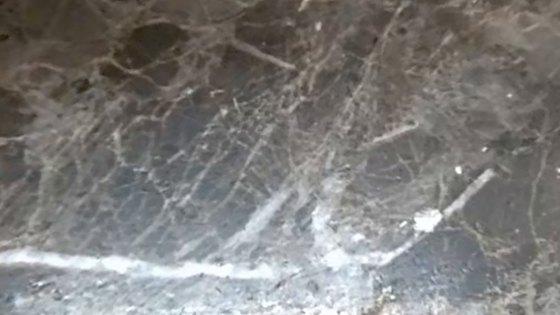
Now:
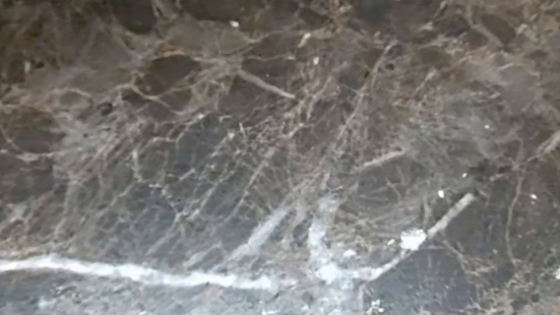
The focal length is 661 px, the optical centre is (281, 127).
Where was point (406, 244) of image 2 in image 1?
[420, 226]
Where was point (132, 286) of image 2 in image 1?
[118, 280]
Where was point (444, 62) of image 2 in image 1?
[462, 24]
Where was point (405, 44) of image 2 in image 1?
[419, 5]
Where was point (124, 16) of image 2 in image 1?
out of view
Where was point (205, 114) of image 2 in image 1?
[194, 89]
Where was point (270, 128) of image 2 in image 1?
[267, 103]
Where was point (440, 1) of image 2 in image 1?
out of view
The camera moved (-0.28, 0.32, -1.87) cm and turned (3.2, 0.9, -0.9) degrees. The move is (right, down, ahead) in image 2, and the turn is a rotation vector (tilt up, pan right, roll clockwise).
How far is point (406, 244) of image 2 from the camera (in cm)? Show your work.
Same point in image 1: (420, 226)
Lens distortion: small, but non-square pixels can throw off triangulation
Depth ~ 20.2 cm
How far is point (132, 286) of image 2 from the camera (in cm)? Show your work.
Same point in image 1: (118, 280)
Lens distortion: small, but non-square pixels can throw off triangulation
Depth ~ 17.4 cm
